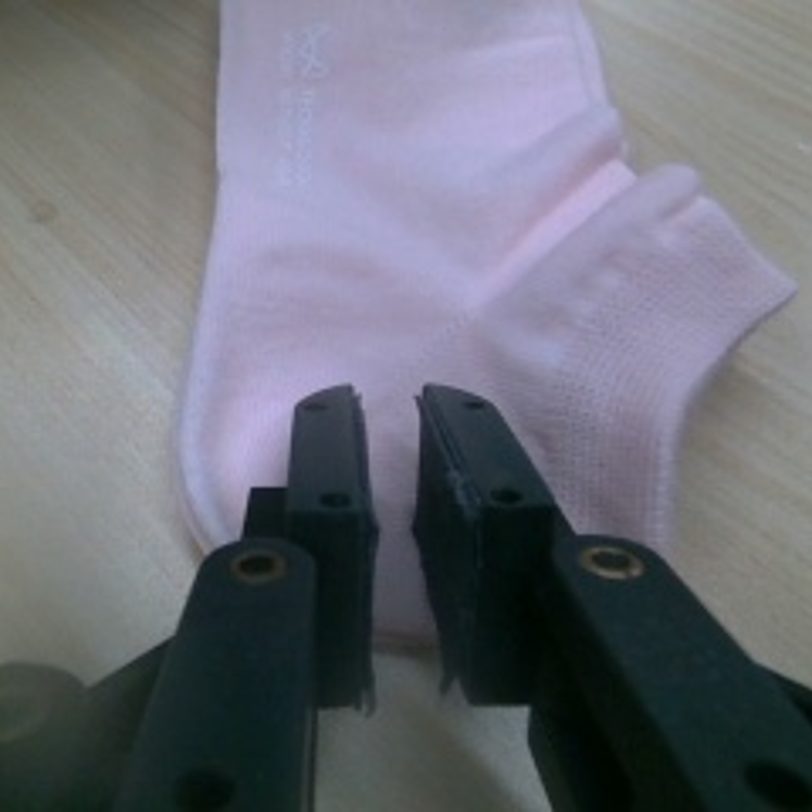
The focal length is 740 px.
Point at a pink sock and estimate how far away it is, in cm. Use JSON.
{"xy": [451, 248], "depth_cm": 13.1}
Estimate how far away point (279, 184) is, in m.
0.15
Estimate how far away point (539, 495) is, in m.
0.08
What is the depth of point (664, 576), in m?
0.07
